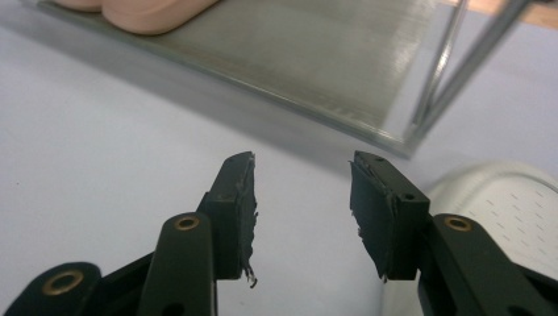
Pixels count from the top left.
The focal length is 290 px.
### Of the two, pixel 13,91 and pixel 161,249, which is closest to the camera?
pixel 161,249

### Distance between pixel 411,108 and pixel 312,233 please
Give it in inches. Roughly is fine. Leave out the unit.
6

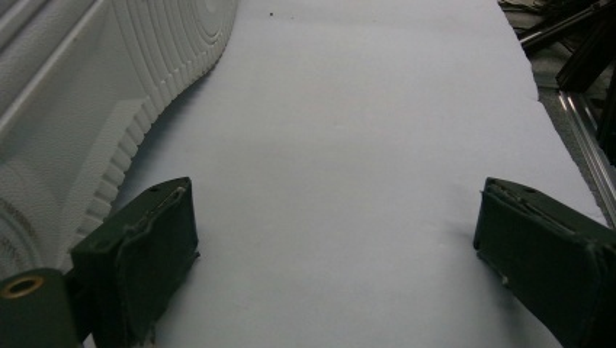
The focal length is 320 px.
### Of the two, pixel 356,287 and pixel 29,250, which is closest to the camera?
pixel 29,250

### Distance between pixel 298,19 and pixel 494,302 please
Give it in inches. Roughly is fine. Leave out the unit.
7

